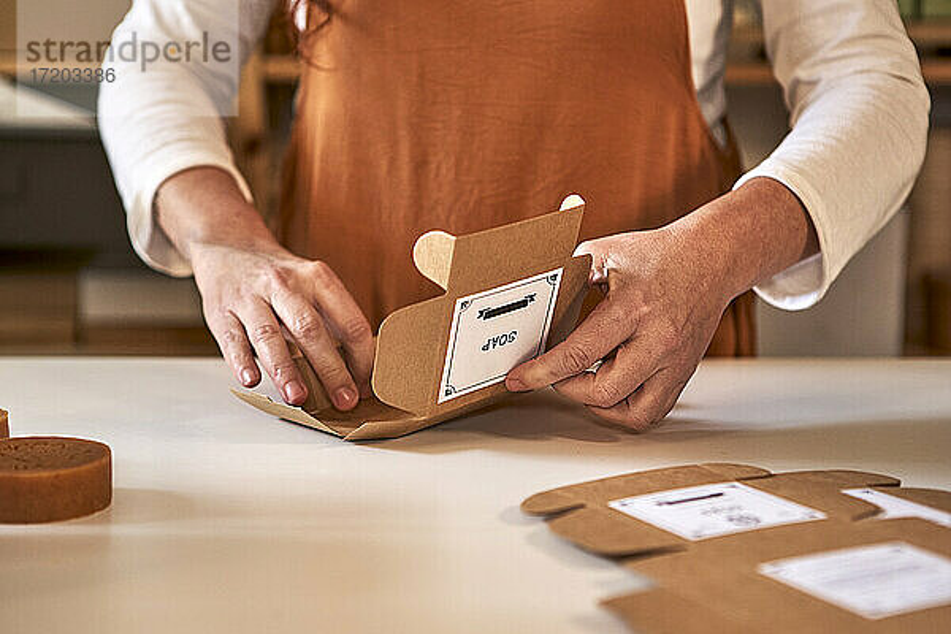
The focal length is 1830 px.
[INFO] camera-nearest of the folded cardboard box @ (460, 327) and the cardboard box @ (645, 533): The cardboard box
[INFO] the white label @ (714, 509) actual length: 91 mm
[INFO] measured depth of the white label @ (714, 509): 769 mm
